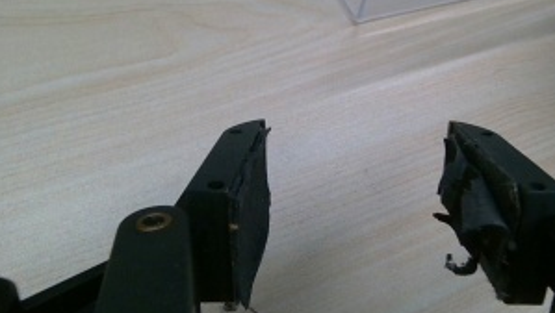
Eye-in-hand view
<question>Can you tell if point (223, 221) is more than 4cm away from the camera?</question>
<answer>yes</answer>
<question>Say which is more distant from the camera: point (129, 223) or point (36, 56).</question>
<answer>Point (36, 56), I'd say.</answer>
<question>Please report how much more distance separates the camera from point (353, 19) than from point (353, 175).</question>
<answer>3.7cm more distance.</answer>
<question>please estimate depth for point (309, 245)</question>
<answer>Point (309, 245) sits about 13.8cm away.</answer>
<question>How far from point (353, 175) is point (309, 245)?</question>
<answer>Best guess: 3.2cm.</answer>
<question>How far is point (26, 215) from me, looking through this camera?</question>
<answer>Point (26, 215) sits about 13.9cm away.</answer>
<question>how far point (223, 221) from point (129, 223)</question>
<answer>Best guess: 1.5cm.</answer>
